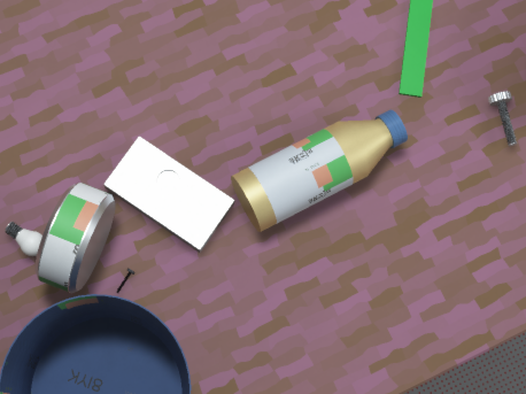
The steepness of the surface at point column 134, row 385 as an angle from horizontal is 0 deg.
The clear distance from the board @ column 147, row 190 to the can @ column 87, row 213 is 1.5 cm.
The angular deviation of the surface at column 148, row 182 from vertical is 90 deg.
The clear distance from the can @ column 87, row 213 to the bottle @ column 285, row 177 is 9.8 cm.
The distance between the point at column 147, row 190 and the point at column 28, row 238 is 10.6 cm.
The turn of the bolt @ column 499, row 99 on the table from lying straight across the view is 78 deg.
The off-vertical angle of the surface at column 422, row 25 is 90 deg.
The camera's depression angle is 77 deg.
